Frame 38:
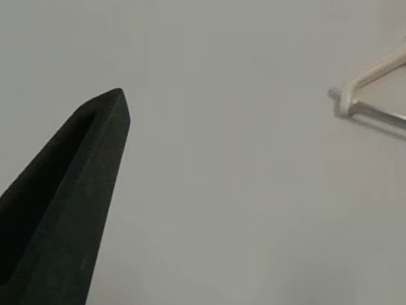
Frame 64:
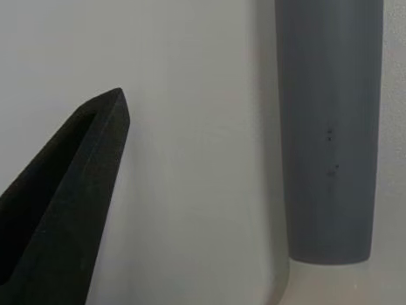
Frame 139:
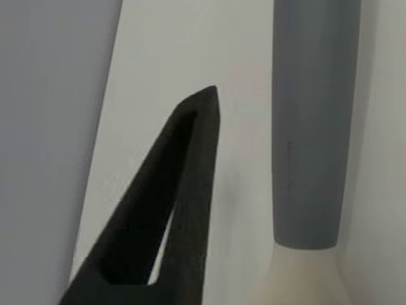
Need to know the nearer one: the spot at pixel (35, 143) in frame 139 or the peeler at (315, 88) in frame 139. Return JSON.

{"value": "peeler at (315, 88) in frame 139"}

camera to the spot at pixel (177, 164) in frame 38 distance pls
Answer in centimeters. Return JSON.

{"value_cm": 32.6}

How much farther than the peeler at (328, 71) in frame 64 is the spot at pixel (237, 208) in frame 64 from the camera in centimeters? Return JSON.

{"value_cm": 2.4}

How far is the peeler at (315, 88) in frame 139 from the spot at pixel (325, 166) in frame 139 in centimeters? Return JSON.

{"value_cm": 2.0}

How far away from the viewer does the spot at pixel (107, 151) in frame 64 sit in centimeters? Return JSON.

{"value_cm": 11.3}

